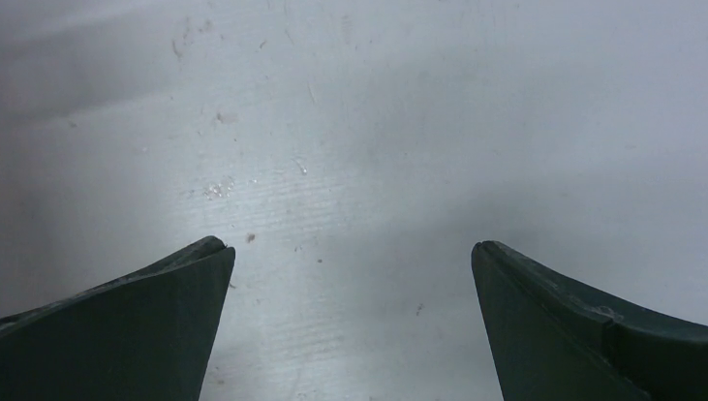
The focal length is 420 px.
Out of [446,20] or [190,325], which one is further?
[446,20]

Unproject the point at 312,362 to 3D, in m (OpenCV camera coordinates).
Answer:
(-0.023, 0.092, 0.238)

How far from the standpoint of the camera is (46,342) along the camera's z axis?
0.07 m

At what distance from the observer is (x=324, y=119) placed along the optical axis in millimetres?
243

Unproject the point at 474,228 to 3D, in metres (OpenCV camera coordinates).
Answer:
(0.067, 0.015, 0.235)

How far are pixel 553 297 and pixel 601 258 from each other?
16.5 cm

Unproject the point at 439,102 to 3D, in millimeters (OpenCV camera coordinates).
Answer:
(49, -56, 239)

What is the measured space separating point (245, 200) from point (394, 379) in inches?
5.18

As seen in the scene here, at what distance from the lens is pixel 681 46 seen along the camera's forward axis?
0.760 feet

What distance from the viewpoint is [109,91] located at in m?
0.25

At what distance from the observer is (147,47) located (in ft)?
0.82

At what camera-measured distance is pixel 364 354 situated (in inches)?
9.30

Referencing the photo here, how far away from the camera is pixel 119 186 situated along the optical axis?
0.815 ft

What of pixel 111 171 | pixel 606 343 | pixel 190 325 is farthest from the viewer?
pixel 111 171

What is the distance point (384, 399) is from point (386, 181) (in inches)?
4.81

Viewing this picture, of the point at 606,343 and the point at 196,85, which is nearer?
the point at 606,343

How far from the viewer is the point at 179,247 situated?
0.24 meters

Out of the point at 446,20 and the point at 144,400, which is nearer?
the point at 144,400

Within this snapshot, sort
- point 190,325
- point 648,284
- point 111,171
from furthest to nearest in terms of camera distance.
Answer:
point 111,171, point 648,284, point 190,325

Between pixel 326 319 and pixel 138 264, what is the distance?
115 mm

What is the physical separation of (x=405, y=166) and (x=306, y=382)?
5.29 inches

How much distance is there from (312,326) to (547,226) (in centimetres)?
14.4

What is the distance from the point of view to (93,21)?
253 mm
